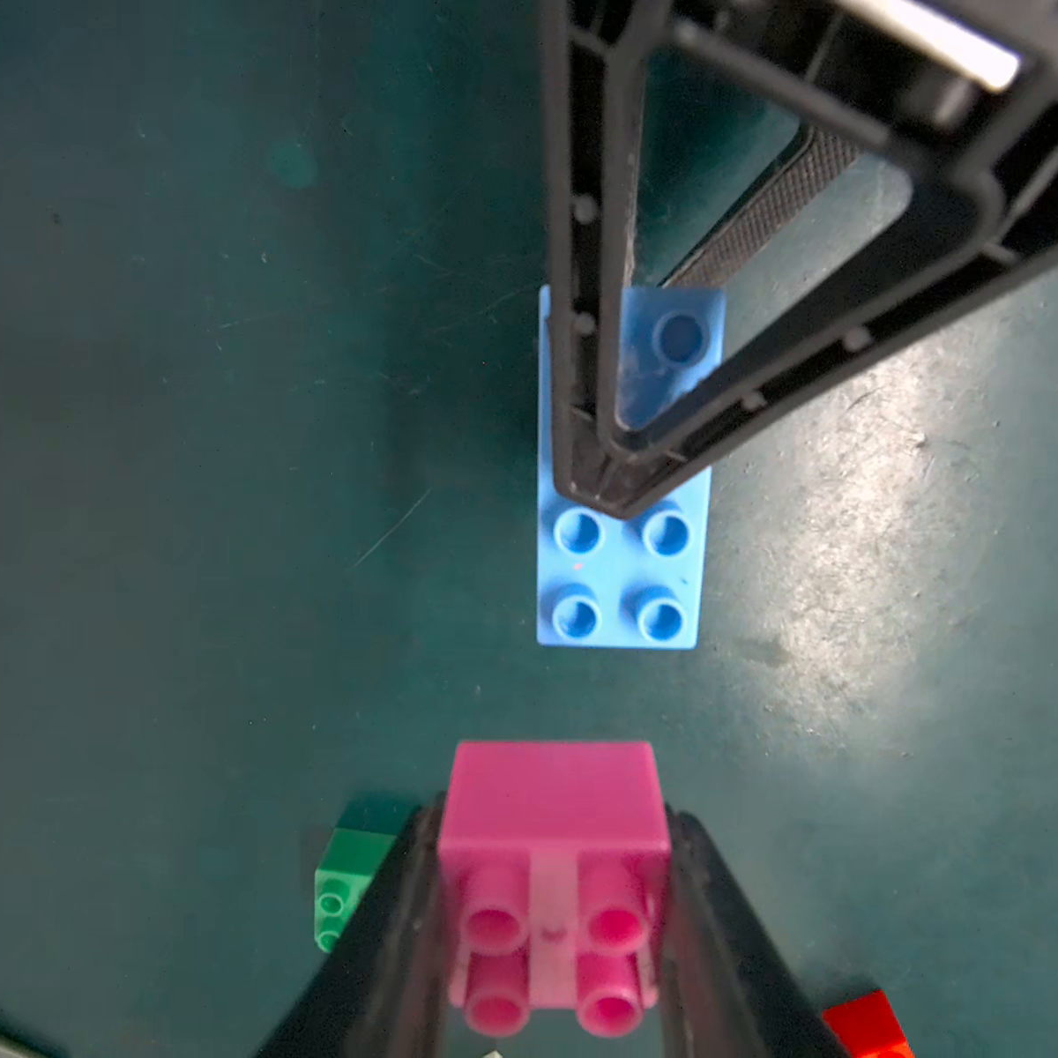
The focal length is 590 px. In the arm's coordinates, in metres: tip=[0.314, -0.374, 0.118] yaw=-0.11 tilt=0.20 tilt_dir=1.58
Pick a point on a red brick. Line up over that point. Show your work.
Red brick: at (867, 1025)
Where the gripper would land: (562, 850)
Error right in the image ≈ 0.118 m
Error up in the image ≈ -0.172 m
Image right, in the arm's axes = (cos(yaw), sin(yaw)) = (cos(-0.11), sin(-0.11)) = (0.994, -0.110)
Image up, in the arm's axes = (-sin(yaw), cos(yaw)) = (0.110, 0.994)
Move = error right × image right + error up × image up = 0.118 × (0.994, -0.110) + (-0.172) × (0.110, 0.994) = (0.098, -0.184) m
Goal = tip + move = (0.314, -0.374) + (0.098, -0.184) = (0.412, -0.558) m
Length of the move = √(0.098² + (-0.184)²) = 0.208 m
Lined up already (within 0.02 m)? 0.208 ≥ 0.02, so no
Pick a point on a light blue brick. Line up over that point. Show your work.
Light blue brick: at (622, 569)
Where the gripper would land: (562, 850)
Error right in the image ≈ 0.012 m
Error up in the image ≈ 0.029 m
Image right, in the arm's axes = (cos(yaw), sin(yaw)) = (cos(-0.11), sin(-0.11)) = (0.994, -0.110)
Image up, in the arm's axes = (-sin(yaw), cos(yaw)) = (0.110, 0.994)
Move = error right × image right + error up × image up = 0.012 × (0.994, -0.110) + 0.029 × (0.110, 0.994) = (0.015, 0.028) m
Goal = tip + move = (0.314, -0.374) + (0.015, 0.028) = (0.329, -0.346) m
Length of the move = √(0.015² + 0.028²) = 0.032 m
Lined up already (within 0.02 m)? 0.032 ≥ 0.02, so no
